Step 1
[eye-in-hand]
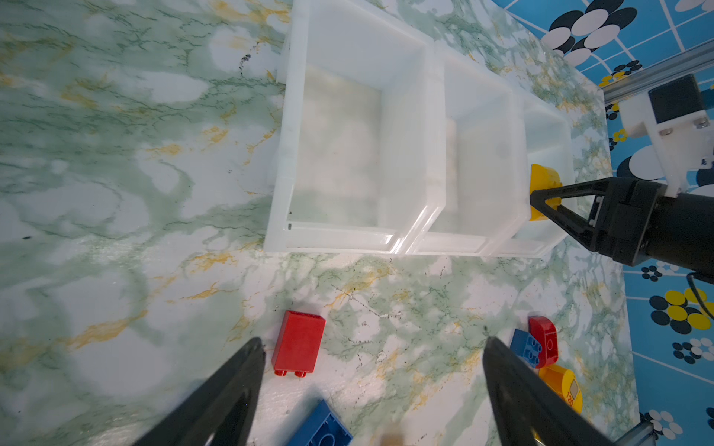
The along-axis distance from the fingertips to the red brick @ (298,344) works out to three inches.
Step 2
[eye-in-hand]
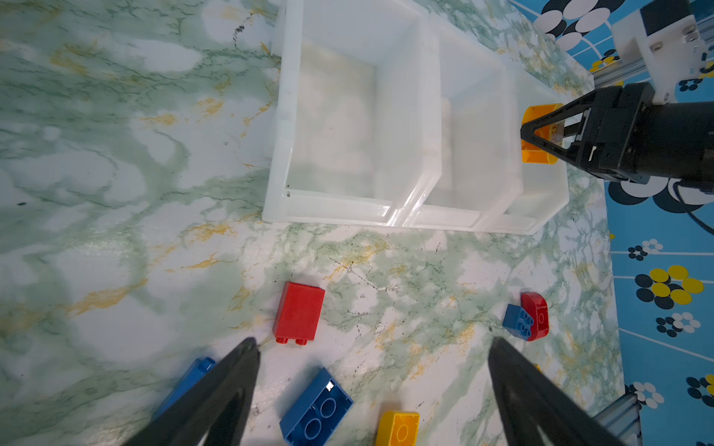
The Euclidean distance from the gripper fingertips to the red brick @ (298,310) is five inches.
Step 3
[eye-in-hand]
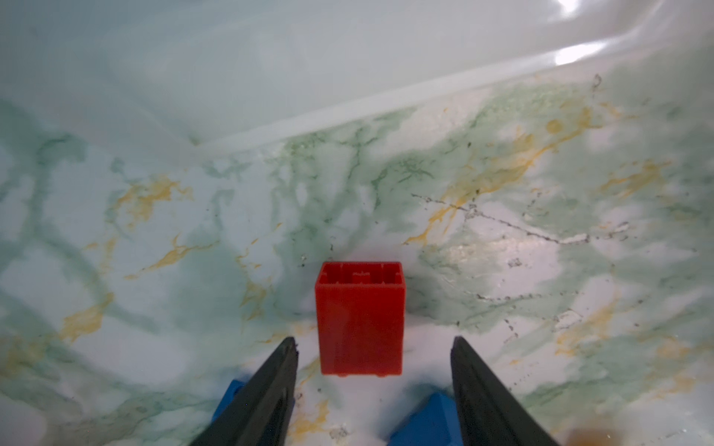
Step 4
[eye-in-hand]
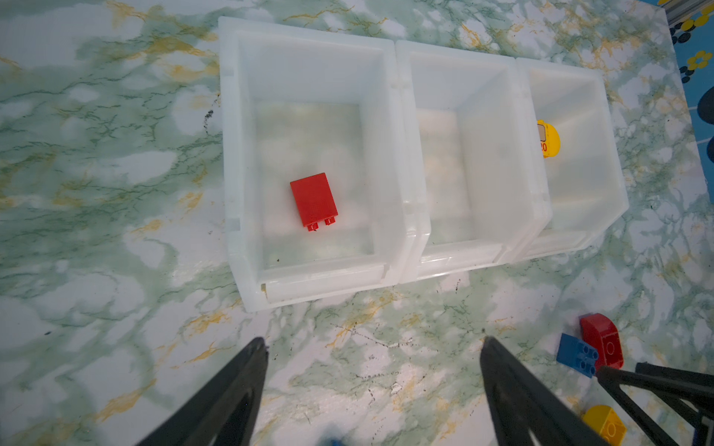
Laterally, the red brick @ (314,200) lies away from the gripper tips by two inches left.
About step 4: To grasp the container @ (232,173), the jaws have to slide left.
